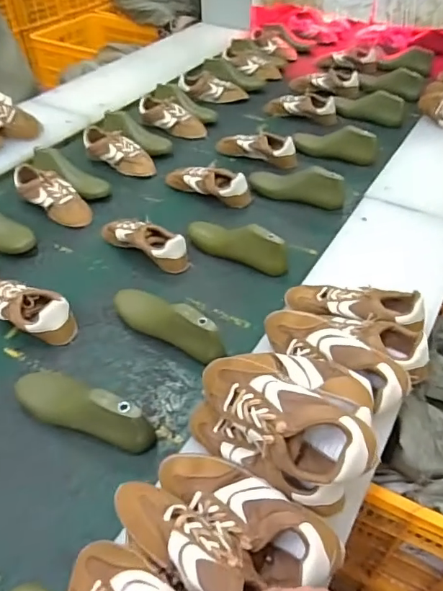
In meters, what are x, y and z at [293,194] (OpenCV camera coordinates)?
(0.175, -0.242, 1.146)

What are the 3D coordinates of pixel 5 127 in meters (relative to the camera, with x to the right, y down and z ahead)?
(-0.575, -0.444, 1.307)

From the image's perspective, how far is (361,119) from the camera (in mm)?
1460

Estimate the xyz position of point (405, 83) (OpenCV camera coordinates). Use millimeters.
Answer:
(621, -708, 1593)

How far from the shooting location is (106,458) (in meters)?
0.678

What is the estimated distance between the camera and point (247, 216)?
1111 millimetres

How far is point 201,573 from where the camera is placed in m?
0.427

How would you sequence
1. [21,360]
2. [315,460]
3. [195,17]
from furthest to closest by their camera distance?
[195,17] → [21,360] → [315,460]

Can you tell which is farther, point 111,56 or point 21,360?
point 111,56

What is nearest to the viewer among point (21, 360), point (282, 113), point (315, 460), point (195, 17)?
point (315, 460)

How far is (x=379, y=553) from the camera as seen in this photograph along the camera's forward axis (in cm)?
82.9

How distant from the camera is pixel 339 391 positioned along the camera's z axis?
2.052 feet

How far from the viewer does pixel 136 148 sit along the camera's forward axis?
4.230 ft

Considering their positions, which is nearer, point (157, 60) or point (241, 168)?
point (241, 168)

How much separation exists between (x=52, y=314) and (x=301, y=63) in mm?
1579

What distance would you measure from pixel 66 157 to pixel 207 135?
1.439 feet

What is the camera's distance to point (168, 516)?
47.6 cm

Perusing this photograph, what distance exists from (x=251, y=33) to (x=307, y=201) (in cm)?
115.0

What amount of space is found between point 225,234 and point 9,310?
0.430m

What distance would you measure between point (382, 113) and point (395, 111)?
3.9 cm

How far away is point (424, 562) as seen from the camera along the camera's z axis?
0.781 metres

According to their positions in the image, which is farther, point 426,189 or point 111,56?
point 111,56

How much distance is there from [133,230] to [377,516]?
0.710 meters
